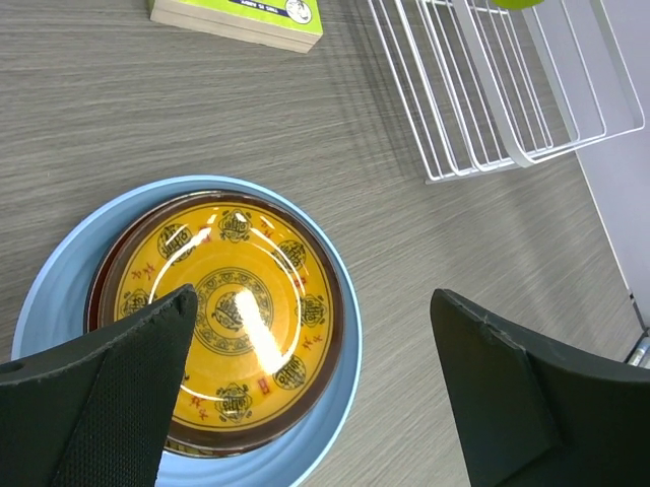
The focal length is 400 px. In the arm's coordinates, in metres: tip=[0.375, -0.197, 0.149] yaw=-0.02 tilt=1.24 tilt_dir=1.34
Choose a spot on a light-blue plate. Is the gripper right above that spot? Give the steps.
Light-blue plate: at (51, 320)
Where the gripper would land: (220, 323)
Gap right in the picture ≈ -0.086 m
Gap up in the picture ≈ -0.004 m
Picture right, in the arm's axes = (cos(yaw), sin(yaw)) = (cos(-0.02), sin(-0.02)) = (1.000, -0.020)
Picture up, in the arm's axes = (-sin(yaw), cos(yaw)) = (0.020, 1.000)
Move = gap right × picture right + gap up × picture up = -0.086 × (1.000, -0.020) + (-0.004) × (0.020, 1.000) = (-0.086, -0.002) m
New position = tip + move = (0.375, -0.197) + (-0.086, -0.002) = (0.289, -0.199) m
Distance to move = √((-0.086)² + (-0.002)²) = 0.086 m
Lined up (within 0.02 m)? 0.086 ≥ 0.02, so no
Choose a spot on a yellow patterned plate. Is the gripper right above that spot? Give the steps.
Yellow patterned plate: at (265, 349)
Where the gripper would land: (220, 323)
Gap right in the picture ≈ 0.030 m
Gap up in the picture ≈ -0.014 m
Picture right, in the arm's axes = (cos(yaw), sin(yaw)) = (cos(-0.02), sin(-0.02)) = (1.000, -0.020)
Picture up, in the arm's axes = (-sin(yaw), cos(yaw)) = (0.020, 1.000)
Move = gap right × picture right + gap up × picture up = 0.030 × (1.000, -0.020) + (-0.014) × (0.020, 1.000) = (0.030, -0.015) m
New position = tip + move = (0.375, -0.197) + (0.030, -0.015) = (0.405, -0.212) m
Distance to move = √(0.030² + (-0.015)²) = 0.034 m
Lined up (within 0.02 m)? 0.034 ≥ 0.02, so no
